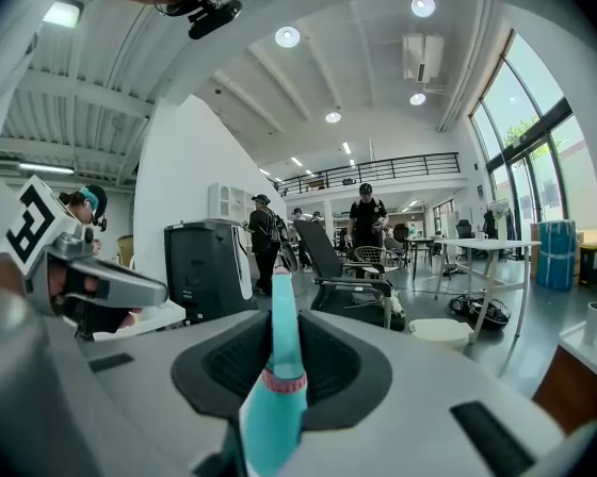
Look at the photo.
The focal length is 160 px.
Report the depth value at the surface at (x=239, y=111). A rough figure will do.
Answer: Around 5.0 metres.
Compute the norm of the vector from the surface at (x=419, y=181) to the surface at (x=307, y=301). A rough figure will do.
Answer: Around 5.3 metres.
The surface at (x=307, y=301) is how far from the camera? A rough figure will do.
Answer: Around 2.2 metres.
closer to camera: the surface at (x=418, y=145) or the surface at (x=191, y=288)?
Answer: The surface at (x=191, y=288).
